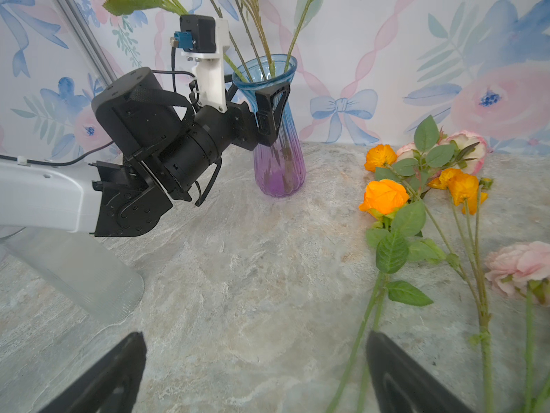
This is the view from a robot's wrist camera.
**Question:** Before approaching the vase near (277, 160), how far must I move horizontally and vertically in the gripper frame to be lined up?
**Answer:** right 4.5 centimetres, down 3.2 centimetres

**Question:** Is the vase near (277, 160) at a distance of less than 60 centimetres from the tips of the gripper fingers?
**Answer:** yes

